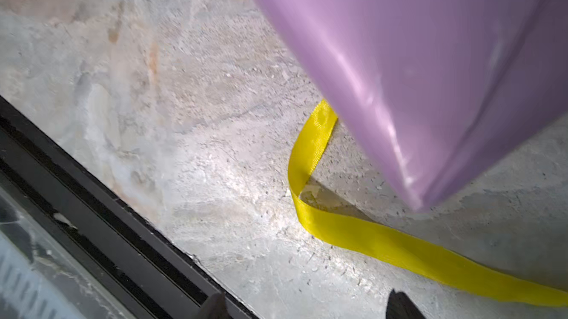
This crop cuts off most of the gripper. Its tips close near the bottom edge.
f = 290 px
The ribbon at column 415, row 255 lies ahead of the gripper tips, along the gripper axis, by 6.0 centimeters.
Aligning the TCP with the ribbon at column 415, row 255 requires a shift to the right.
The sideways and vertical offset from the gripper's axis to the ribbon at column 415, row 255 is 6.5 centimeters to the right and 4.0 centimeters down.
